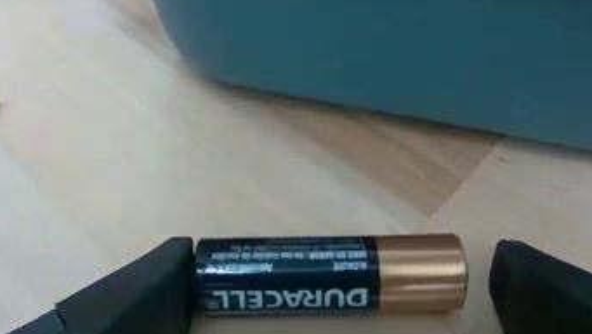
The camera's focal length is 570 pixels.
Operator: Along whichever side is longest, how long is the Duracell battery at (297, 273)?
Options: 1.3 centimetres | 8.9 centimetres | 2.4 centimetres | 4.7 centimetres
Robot: 4.7 centimetres
Operator: What is the depth value of the Duracell battery at (297, 273)?
Options: 4.4 centimetres | 9.7 centimetres
Robot: 9.7 centimetres
Operator: How wide does the hand have to open to take the Duracell battery at (297, 273)?
Robot: 1.3 centimetres
